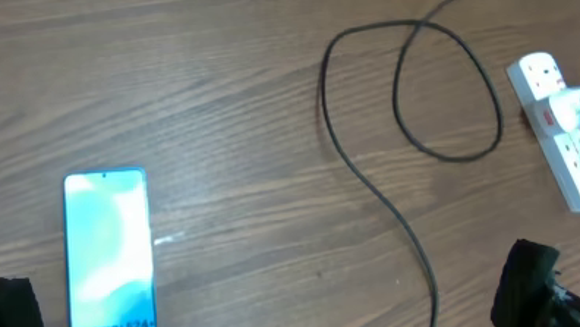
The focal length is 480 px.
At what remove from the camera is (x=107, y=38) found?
18.58 inches

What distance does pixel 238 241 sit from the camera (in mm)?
483

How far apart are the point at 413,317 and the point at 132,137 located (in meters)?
0.354

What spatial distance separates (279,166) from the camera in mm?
513

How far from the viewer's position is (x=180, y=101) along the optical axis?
19.18 inches

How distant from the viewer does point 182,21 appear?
50.4 cm

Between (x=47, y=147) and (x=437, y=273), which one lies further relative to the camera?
(x=437, y=273)

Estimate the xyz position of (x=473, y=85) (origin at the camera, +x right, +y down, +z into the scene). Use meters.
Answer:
(0.234, -0.100, 0.625)

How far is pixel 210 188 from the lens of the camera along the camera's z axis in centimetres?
48.2

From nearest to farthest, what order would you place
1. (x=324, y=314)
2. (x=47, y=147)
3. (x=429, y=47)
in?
(x=47, y=147), (x=324, y=314), (x=429, y=47)

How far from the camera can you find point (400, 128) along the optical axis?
0.574 m

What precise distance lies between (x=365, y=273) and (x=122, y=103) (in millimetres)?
311

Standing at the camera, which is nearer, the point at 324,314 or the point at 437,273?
the point at 324,314

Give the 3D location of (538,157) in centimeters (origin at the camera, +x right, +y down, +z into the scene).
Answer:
(31.8, -0.9, 63.8)

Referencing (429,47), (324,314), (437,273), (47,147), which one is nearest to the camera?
(47,147)

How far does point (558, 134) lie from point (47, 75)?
23.25 inches

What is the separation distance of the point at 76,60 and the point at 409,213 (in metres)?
0.396

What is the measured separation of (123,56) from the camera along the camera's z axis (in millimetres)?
474

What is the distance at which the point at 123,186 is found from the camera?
444 millimetres

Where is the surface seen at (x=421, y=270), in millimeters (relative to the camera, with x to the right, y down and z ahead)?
(144, 118, 550)

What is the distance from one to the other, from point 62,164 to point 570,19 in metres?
0.712

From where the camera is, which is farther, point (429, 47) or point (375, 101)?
point (429, 47)

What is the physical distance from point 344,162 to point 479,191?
0.180 m
